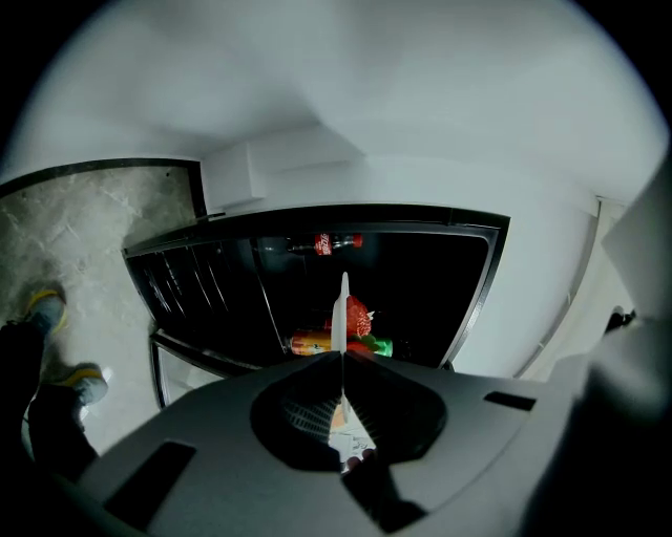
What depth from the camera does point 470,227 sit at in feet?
0.520

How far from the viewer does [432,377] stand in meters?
0.052

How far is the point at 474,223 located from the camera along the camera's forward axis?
15.7 cm

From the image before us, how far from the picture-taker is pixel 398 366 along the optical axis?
6.7 cm

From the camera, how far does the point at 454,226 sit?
6.41 inches

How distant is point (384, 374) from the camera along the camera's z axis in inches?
2.55

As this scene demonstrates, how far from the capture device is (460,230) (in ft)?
0.533

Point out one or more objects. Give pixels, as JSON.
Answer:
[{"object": "plate", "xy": [342, 304]}]

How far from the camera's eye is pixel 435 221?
0.166m
